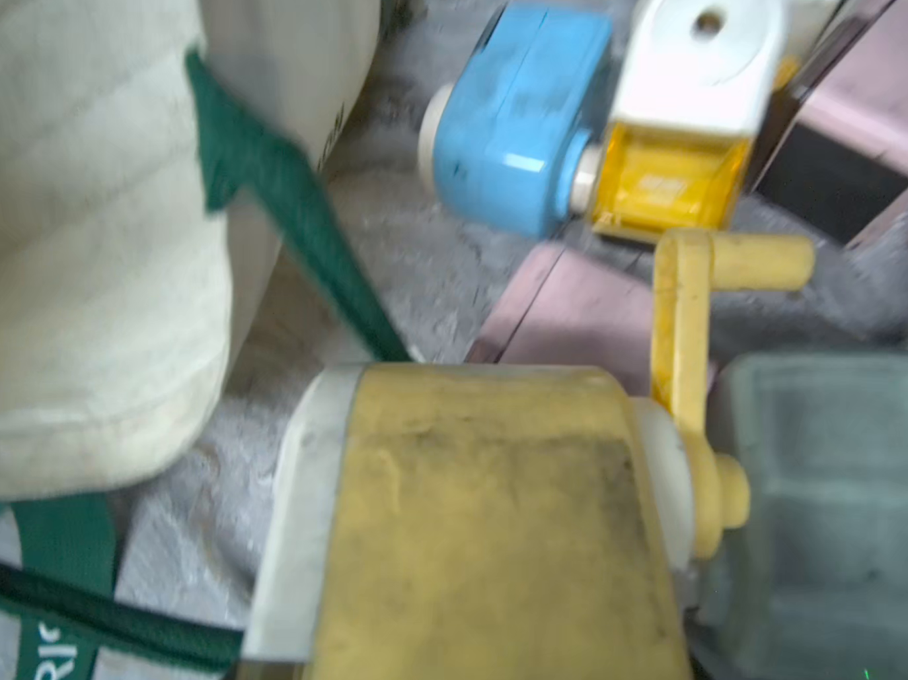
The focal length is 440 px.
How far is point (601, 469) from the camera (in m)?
0.073
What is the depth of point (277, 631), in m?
0.060
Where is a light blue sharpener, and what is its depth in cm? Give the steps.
Position in the image: (510, 155)
Opposite edges: (499, 227), (528, 5)
Apparent size = sqrt((528 - 499)^2 + (227 - 5)^2) = 224 px
Real size ≈ 9.1 cm
Depth = focal length * real size / apparent size = 440 * 9.1 / 224 = 17.9 cm
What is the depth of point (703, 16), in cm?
14.4
